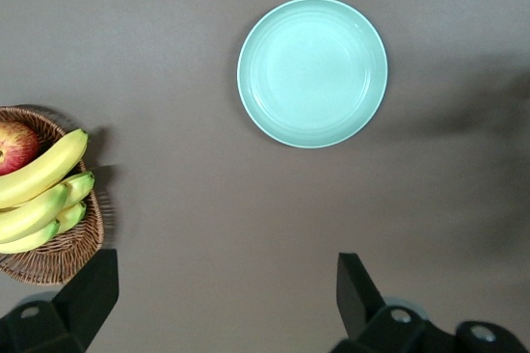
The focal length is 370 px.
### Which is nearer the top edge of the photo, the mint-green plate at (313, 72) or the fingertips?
The mint-green plate at (313, 72) is closer to the top edge than the fingertips.

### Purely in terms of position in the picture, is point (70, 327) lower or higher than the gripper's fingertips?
Point (70, 327) is lower in the picture.

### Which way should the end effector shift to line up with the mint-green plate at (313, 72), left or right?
Right, I think.

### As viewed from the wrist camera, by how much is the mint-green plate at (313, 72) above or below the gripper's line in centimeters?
Jog 11.3 centimeters up.

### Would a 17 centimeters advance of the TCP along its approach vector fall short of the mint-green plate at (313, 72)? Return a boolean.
True

